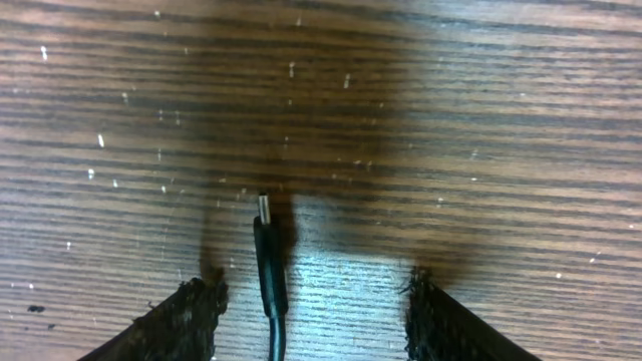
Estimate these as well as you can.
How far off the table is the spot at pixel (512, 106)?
0.0 in
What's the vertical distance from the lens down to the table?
3.1 in
